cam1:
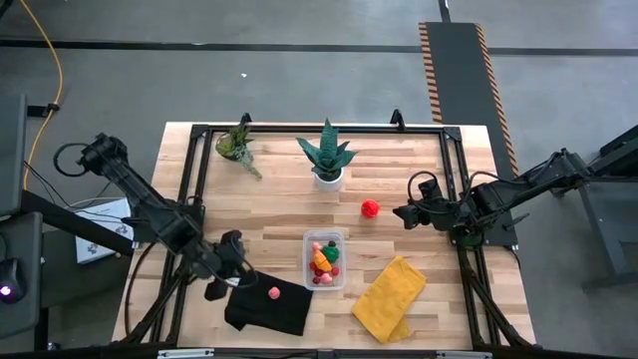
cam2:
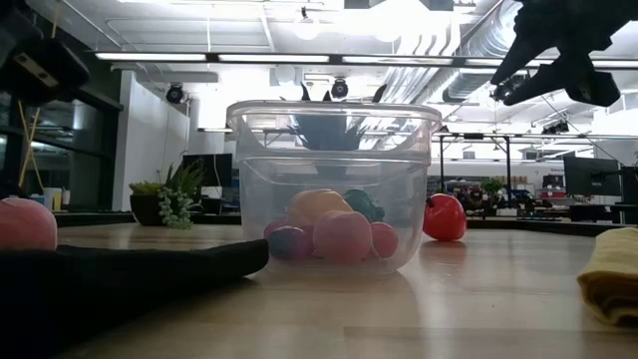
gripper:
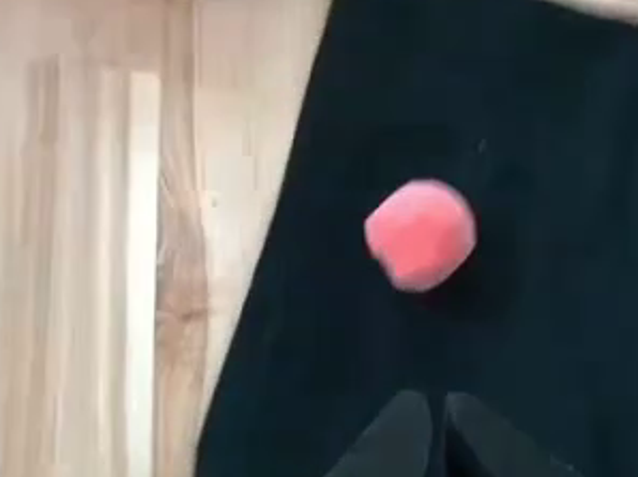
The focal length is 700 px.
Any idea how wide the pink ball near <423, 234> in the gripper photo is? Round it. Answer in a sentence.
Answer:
The breadth of the pink ball near <423, 234> in the gripper photo is about 3 cm.
